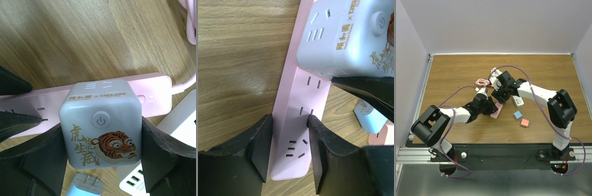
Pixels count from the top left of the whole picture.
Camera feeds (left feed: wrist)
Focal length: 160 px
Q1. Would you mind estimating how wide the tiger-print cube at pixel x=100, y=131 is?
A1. 2.1 inches.

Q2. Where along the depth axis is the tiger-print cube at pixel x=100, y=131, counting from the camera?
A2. 4.3 inches.

